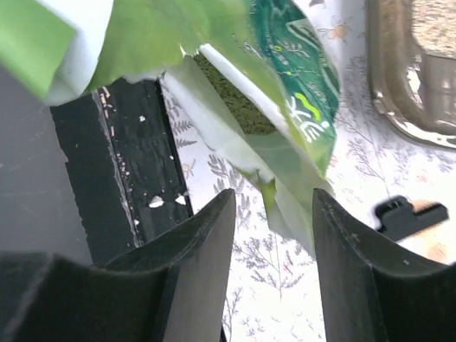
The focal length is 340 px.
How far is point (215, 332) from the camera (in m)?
0.107
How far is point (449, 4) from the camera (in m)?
0.329
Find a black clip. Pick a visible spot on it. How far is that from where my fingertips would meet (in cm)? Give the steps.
Where the fingertips would meet: at (274, 195), depth ≈ 14.9 cm
Black clip: at (401, 222), depth ≈ 34.6 cm
Ahead = object depth − fingertip depth = 34.6 − 14.9 = 19.7 cm
Right of the fingertips ≈ 12.8 cm
Down from the fingertips ≈ 5.2 cm
Straight-line distance = √(ahead² + right² + down²) = √(19.7² + 12.8² + 5.2²) = 24.1 cm
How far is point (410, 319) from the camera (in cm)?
5.2
